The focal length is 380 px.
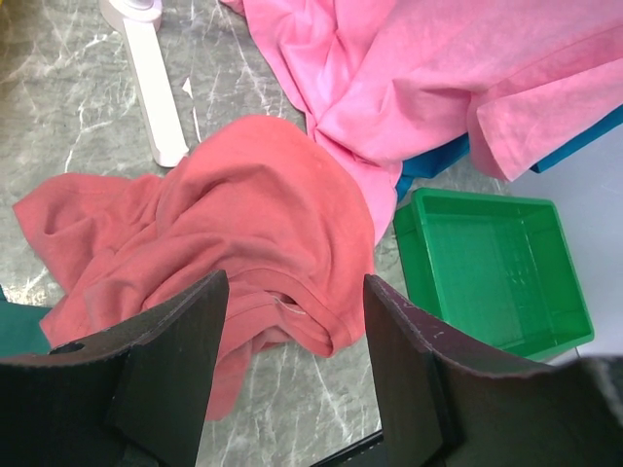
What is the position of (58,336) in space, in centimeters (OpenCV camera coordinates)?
(-18.1, 7.2, 27.1)

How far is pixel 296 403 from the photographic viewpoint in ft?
1.272

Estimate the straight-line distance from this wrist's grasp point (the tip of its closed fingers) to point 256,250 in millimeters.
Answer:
164

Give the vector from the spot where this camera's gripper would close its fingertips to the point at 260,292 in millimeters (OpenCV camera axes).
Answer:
(-32, 26, 145)

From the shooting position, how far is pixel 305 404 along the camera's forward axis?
0.393 metres

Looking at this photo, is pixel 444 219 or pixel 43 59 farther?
pixel 444 219

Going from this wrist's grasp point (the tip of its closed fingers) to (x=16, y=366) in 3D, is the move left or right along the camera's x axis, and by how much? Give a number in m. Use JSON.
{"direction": "left", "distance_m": 0.028}

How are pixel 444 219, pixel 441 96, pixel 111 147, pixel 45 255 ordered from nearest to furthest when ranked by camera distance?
pixel 45 255 → pixel 111 147 → pixel 441 96 → pixel 444 219

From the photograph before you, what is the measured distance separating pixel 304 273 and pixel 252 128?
146mm

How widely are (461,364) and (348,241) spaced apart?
1.120ft

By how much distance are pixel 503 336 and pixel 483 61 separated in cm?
42.1

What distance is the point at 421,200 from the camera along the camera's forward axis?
18.96 inches

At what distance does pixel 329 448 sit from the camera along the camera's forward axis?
1.292ft

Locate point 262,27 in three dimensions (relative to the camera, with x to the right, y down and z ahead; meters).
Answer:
(-0.061, -0.266, 0.484)

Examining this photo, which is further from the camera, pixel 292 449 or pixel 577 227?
pixel 577 227

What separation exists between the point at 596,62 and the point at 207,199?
338mm

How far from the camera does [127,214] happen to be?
317mm

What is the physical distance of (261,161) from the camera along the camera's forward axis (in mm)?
329

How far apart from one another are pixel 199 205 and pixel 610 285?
70.0 cm

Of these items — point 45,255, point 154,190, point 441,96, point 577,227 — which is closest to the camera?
point 45,255

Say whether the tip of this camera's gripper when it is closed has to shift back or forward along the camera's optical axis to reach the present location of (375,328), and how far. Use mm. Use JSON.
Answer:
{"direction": "back", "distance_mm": 25}

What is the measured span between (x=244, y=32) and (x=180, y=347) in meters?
0.485

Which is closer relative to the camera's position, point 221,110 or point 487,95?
point 487,95

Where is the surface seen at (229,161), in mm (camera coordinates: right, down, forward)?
(-66, -60, 311)

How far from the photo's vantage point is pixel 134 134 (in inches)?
14.70

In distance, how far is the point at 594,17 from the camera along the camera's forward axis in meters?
0.309

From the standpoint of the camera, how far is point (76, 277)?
28.7 cm
